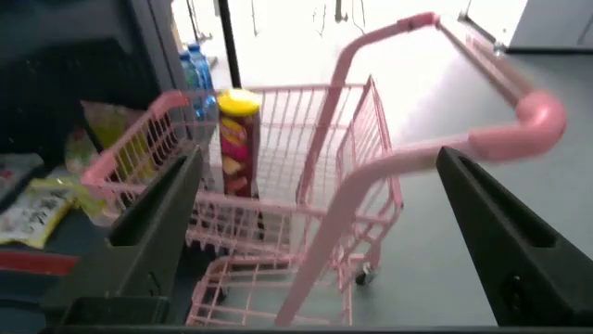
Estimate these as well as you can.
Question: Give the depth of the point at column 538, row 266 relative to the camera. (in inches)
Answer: 2.7

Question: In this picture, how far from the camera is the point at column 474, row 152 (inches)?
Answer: 8.2

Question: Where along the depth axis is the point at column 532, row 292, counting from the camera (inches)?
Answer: 2.7

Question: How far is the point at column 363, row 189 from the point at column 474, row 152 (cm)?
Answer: 8.7

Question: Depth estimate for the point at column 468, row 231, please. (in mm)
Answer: 99

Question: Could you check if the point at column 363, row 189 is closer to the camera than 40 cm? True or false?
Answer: true

